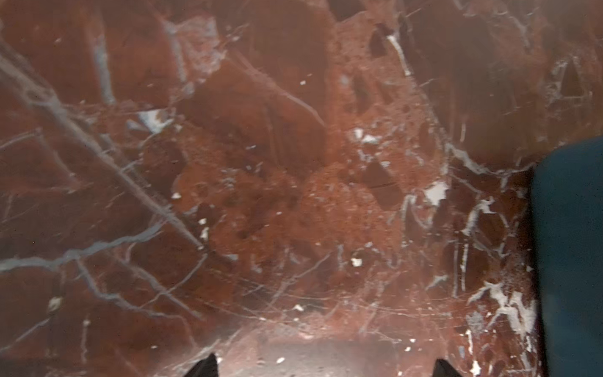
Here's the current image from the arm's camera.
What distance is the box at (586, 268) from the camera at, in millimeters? 180 millimetres
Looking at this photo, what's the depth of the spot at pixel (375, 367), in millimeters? 161 millimetres
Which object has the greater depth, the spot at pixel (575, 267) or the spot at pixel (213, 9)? the spot at pixel (575, 267)
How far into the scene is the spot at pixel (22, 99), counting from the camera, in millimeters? 120 millimetres
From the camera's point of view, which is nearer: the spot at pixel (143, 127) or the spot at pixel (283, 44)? the spot at pixel (143, 127)
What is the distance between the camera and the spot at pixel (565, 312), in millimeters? 193 millimetres
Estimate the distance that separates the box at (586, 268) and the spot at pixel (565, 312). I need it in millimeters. 37 millimetres
